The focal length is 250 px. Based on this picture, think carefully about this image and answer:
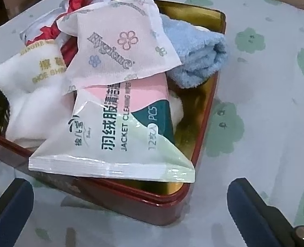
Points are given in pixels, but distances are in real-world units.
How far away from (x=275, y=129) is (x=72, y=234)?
0.649 feet

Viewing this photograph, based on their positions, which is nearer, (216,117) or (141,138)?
(141,138)

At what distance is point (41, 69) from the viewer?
0.530 feet

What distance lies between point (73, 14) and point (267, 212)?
171 mm

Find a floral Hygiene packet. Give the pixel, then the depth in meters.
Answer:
[120,46], 0.156 meters

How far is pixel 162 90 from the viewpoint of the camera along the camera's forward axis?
0.537 feet

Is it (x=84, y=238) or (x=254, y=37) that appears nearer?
(x=84, y=238)

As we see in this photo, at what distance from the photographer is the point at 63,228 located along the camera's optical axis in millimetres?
164

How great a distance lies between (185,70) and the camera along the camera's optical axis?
0.582 ft

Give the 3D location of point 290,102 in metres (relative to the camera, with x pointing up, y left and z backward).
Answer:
(0.020, -0.151, -0.242)

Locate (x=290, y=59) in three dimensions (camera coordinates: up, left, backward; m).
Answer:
(0.082, -0.186, -0.291)

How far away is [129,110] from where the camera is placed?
5.50 inches

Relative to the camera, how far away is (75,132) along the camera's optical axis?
0.137 metres

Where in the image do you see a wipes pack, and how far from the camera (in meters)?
(115, 143), 0.136 meters

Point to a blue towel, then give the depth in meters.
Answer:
[199, 56], 0.173 meters

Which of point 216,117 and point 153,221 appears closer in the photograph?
point 153,221

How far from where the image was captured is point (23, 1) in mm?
602

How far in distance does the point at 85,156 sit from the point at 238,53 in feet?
0.791

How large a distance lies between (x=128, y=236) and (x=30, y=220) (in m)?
0.076

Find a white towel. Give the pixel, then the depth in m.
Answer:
(28,95), 0.173 m

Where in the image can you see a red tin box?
(165, 202)

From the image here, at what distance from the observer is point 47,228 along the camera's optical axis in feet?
0.536
